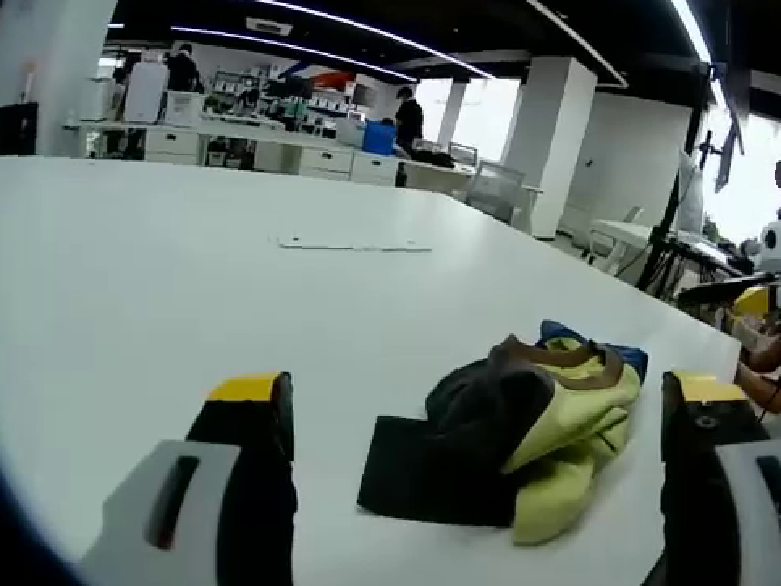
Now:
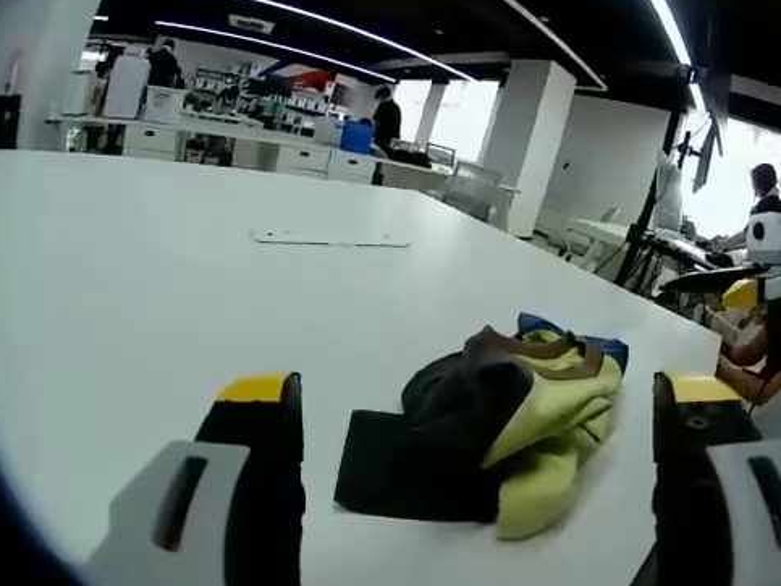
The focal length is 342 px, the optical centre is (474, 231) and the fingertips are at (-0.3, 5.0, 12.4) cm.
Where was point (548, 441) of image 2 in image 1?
[566, 450]
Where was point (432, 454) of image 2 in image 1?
[455, 460]
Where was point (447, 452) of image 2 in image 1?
[469, 458]
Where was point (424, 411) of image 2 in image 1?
[449, 417]
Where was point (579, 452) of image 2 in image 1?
[596, 461]
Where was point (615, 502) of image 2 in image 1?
[628, 507]
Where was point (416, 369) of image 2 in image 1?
[440, 377]
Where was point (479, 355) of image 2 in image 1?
[502, 364]
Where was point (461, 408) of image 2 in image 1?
[484, 414]
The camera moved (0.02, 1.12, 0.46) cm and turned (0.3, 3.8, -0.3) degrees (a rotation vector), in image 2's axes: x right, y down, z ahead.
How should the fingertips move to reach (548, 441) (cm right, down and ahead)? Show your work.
Same point in image 1: (566, 450)
Lens distortion: too large to triangulate
Estimated depth ~ 18.8 cm
Right of the camera ~ 4.9 cm
Down from the camera ~ 13.6 cm
Offset = (right, down, depth) - fingertips = (4.9, 13.6, 18.8) - (-0.3, 5.0, 12.4) = (5.2, 8.6, 6.4) cm
Would closing now pinch that exact spot? no
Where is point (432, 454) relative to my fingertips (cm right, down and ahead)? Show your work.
Same point in image 1: (455, 460)
Lens distortion: too large to triangulate
Estimated depth ~ 17.1 cm
Right of the camera ~ -2.5 cm
Down from the camera ~ 13.2 cm
Offset = (right, down, depth) - fingertips = (-2.5, 13.2, 17.1) - (-0.3, 5.0, 12.4) = (-2.2, 8.2, 4.7) cm
Would closing now pinch that exact spot? no
